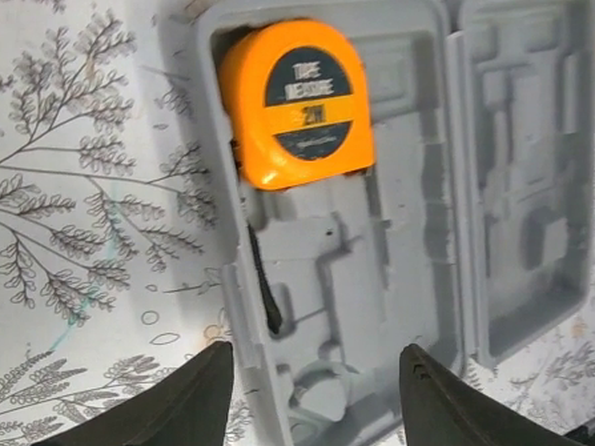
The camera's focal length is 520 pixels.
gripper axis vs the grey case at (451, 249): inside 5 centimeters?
No.
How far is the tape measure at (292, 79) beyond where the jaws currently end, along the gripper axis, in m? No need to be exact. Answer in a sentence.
The fingertips would come level with the tape measure at (292, 79) after a forward move of 0.09 meters.
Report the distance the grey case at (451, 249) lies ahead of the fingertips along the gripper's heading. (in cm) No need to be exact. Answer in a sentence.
Moving straight along its axis, the tool tip reaches the level of the grey case at (451, 249) after 10 centimeters.
